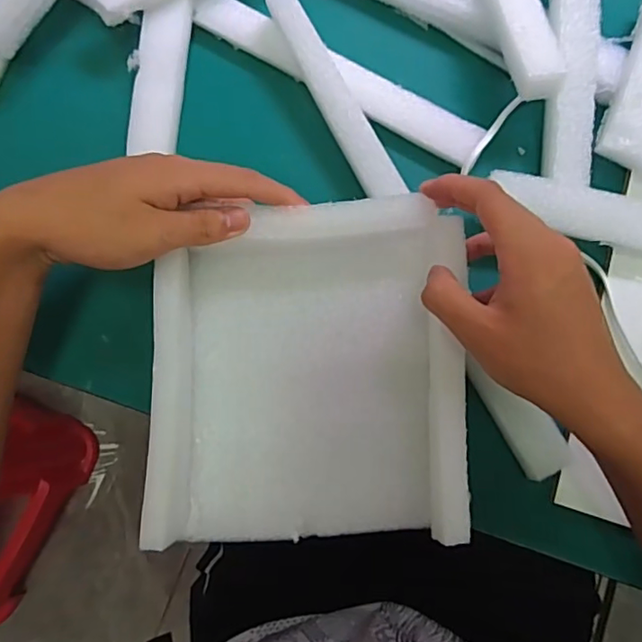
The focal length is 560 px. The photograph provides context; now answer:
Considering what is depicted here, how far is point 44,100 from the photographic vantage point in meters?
0.413

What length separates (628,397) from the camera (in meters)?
0.279

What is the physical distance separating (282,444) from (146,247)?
14.6cm

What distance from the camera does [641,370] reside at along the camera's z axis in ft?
1.250

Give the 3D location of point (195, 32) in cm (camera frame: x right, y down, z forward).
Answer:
(-9.3, -21.5, 41.9)

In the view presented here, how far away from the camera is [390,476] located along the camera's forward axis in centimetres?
34.1

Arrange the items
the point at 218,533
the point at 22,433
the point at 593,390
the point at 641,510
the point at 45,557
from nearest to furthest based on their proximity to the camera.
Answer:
the point at 593,390 < the point at 641,510 < the point at 218,533 < the point at 22,433 < the point at 45,557

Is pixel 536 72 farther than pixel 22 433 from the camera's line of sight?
No

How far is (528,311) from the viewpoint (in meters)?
0.279

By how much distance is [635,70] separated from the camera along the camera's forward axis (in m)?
0.388

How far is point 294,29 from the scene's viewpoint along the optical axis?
0.384 meters

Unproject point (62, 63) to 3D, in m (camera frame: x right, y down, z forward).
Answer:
(-0.189, -0.189, 0.412)

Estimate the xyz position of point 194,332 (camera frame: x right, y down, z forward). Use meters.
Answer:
(-0.081, 0.007, 0.360)

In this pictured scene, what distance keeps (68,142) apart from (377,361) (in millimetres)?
286

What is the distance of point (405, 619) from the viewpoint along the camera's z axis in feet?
1.388

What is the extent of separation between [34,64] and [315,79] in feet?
0.670

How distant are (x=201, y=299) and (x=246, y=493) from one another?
125mm

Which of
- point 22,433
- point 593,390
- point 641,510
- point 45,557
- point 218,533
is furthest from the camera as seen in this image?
point 45,557

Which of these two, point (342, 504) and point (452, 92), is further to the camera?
point (452, 92)

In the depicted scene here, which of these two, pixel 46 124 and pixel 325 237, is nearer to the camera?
pixel 325 237

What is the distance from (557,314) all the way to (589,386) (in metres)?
0.038

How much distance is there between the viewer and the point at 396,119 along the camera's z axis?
41.1 cm

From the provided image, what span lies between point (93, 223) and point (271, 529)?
20.3cm
